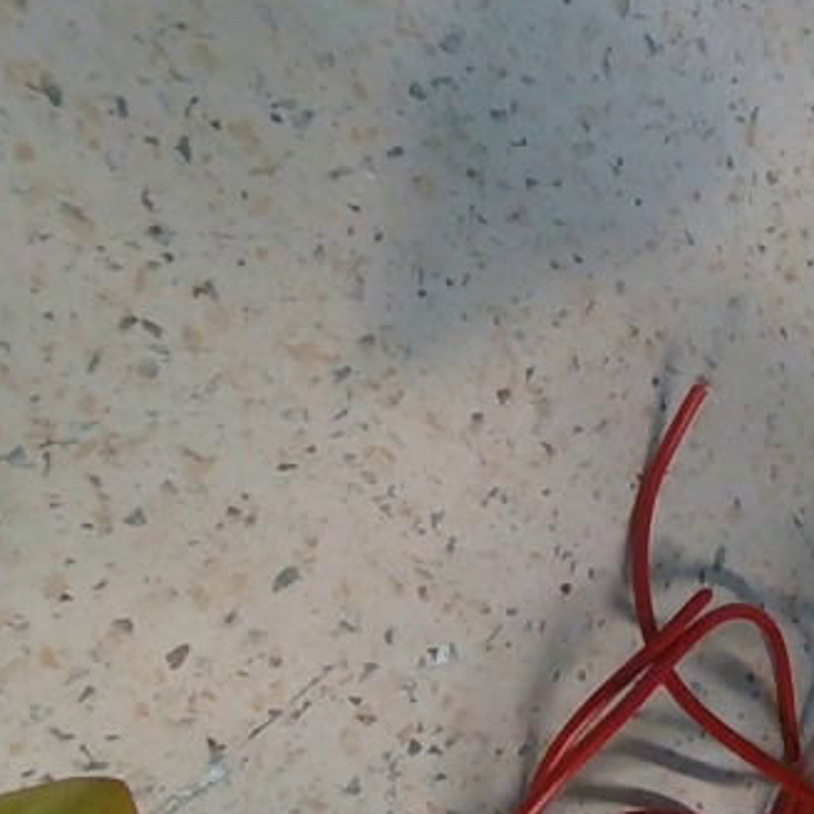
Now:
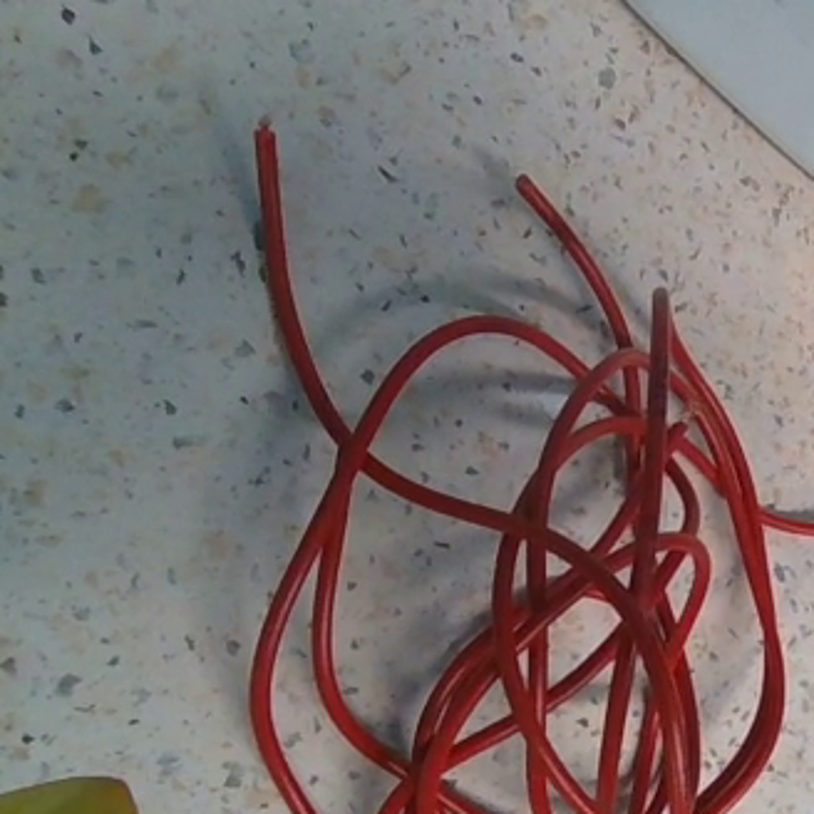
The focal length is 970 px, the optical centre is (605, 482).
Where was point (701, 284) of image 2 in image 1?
out of view
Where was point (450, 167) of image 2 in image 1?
out of view
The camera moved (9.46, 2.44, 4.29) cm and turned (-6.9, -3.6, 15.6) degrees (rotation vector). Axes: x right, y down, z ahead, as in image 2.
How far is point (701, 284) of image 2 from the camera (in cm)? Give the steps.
Same point in image 1: out of view, so can't triangulate
Depth by eye ≈ 21.9 cm
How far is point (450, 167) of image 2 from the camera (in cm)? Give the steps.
Same point in image 1: out of view, so can't triangulate
Depth by eye ≈ 18.3 cm
